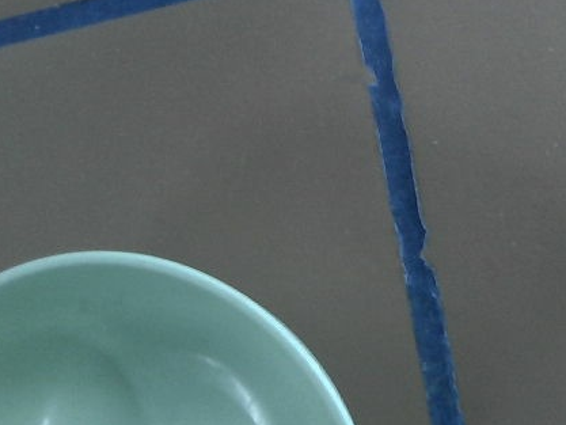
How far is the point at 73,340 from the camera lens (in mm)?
192

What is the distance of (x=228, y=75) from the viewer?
209mm

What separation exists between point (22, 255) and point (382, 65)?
138 mm

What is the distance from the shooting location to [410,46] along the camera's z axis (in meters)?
0.20

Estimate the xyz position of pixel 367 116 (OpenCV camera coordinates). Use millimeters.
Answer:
(27, -31, 199)

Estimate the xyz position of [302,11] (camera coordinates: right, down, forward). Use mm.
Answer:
(6, -66, 204)

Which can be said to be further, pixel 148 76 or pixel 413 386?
pixel 148 76

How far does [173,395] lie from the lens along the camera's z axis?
19.8 centimetres

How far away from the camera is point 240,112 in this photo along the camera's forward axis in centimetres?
20.7

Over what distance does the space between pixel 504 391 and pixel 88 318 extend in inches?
4.94

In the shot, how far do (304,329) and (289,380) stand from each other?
2.0cm

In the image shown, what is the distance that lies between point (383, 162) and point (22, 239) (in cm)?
12.6

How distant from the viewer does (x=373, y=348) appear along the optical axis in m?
0.20

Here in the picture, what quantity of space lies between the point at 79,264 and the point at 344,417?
0.278 feet

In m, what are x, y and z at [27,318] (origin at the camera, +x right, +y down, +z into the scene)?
(-0.072, 0.030, 0.184)

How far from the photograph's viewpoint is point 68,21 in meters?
0.22

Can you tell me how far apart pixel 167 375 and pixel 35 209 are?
0.07 m

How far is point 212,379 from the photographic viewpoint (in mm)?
195

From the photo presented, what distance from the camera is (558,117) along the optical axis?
0.612 ft
